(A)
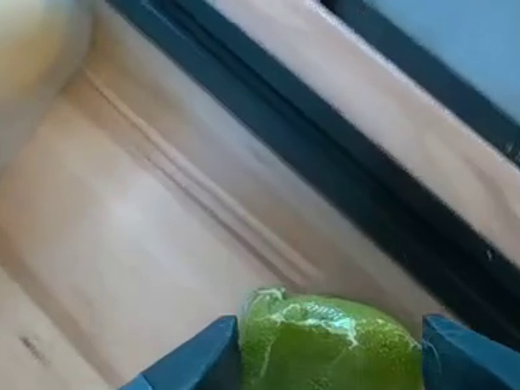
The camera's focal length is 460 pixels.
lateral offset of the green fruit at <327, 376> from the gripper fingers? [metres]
0.004 m left
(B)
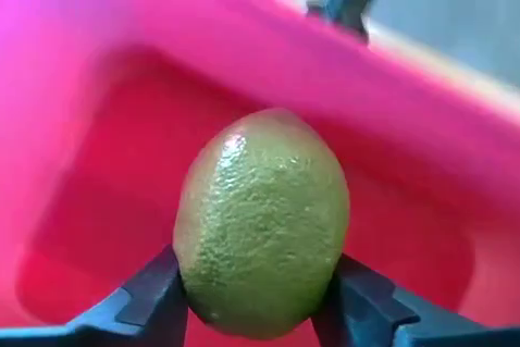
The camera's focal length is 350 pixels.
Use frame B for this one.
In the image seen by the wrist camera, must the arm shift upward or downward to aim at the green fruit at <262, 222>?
Up
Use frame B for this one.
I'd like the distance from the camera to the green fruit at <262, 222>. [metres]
About 0.077 m
